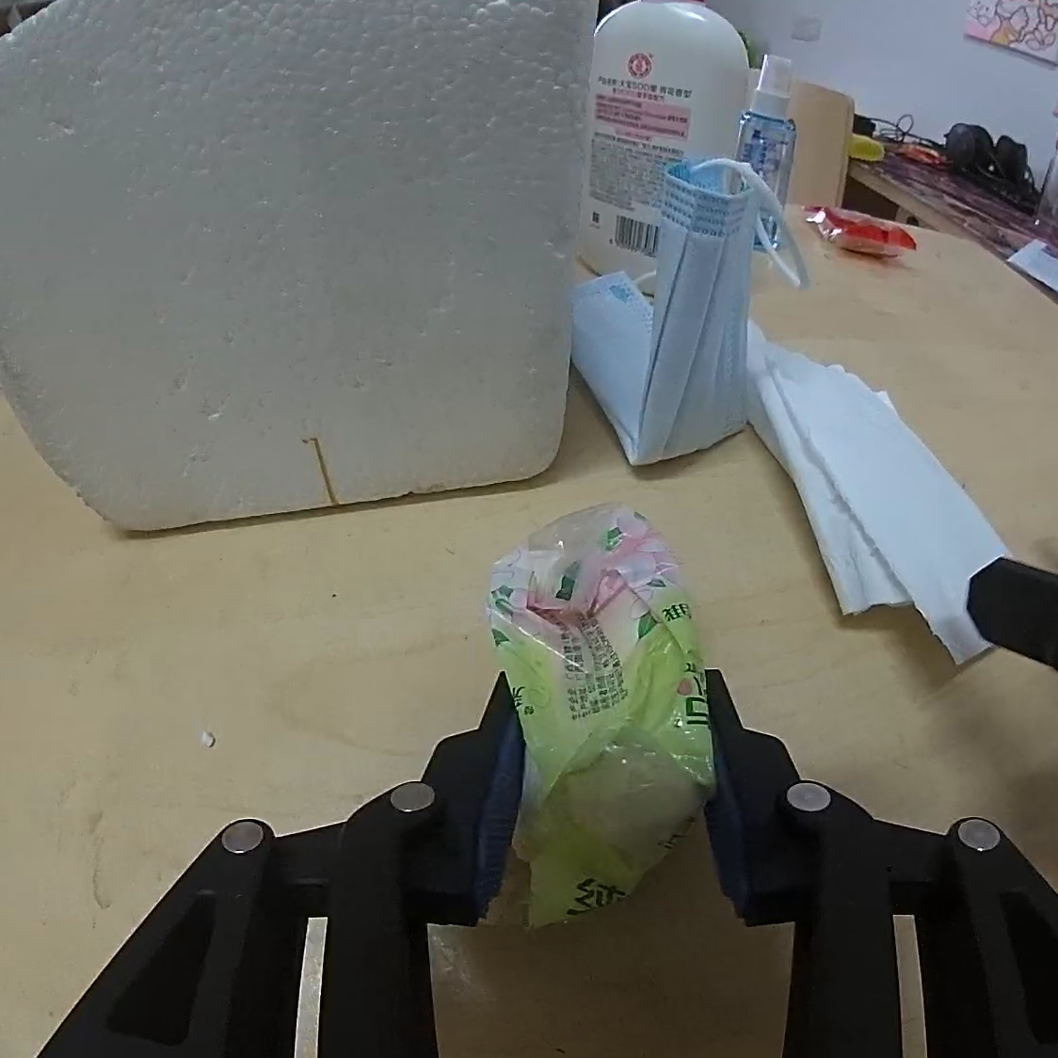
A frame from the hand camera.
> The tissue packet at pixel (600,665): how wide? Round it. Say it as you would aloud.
Three centimetres
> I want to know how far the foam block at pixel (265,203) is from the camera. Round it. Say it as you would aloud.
Nine centimetres
